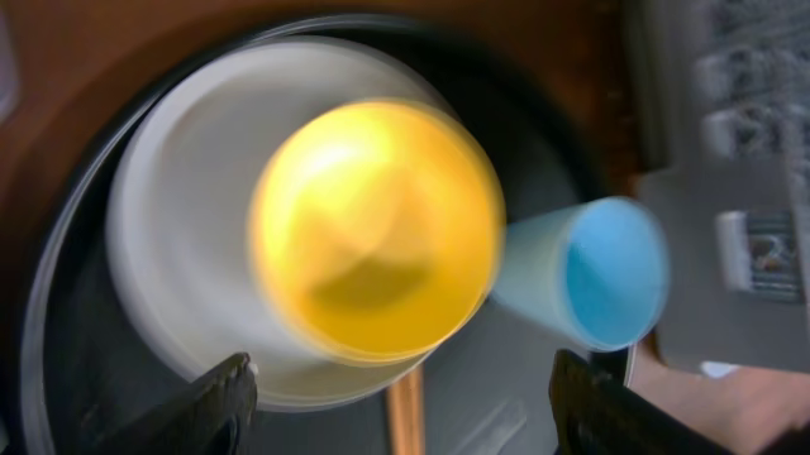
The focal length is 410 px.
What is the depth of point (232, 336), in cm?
20.9
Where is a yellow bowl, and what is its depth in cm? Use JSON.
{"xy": [375, 216], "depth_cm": 23.7}
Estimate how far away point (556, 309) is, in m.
0.200
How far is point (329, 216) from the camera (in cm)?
22.8
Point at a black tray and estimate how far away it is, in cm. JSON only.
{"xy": [94, 377], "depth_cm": 19.3}
